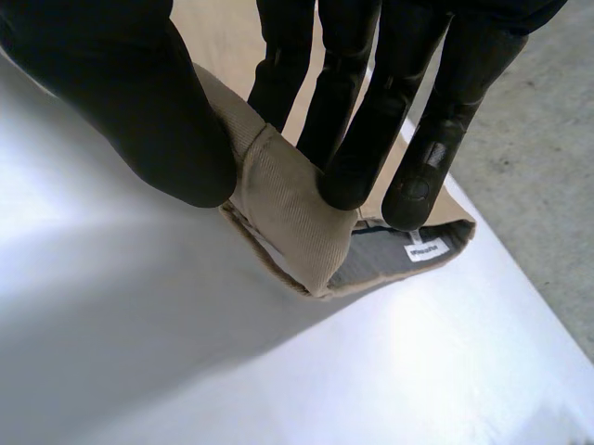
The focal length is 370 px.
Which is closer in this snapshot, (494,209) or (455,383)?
(455,383)

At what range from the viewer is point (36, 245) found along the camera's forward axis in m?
0.145

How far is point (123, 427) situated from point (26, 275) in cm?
6.7

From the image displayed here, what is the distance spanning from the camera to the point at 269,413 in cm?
16.7

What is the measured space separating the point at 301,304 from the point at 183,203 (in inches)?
3.57

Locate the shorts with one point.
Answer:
(297,213)

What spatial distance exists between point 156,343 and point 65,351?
33 millimetres

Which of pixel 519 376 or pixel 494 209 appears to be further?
pixel 494 209

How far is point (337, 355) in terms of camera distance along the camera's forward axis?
0.705ft

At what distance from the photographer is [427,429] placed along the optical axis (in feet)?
0.747

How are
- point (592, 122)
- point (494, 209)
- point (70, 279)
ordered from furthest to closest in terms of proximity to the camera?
1. point (494, 209)
2. point (592, 122)
3. point (70, 279)

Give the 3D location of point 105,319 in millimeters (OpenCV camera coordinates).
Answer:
(-75, 40, 145)

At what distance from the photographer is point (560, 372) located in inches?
16.90

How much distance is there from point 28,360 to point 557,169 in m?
0.637

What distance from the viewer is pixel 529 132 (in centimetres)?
54.5

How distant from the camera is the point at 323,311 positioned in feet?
0.751

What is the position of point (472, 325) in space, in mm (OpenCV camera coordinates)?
(171, 102, 347)

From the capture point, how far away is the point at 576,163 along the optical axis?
51.5 cm
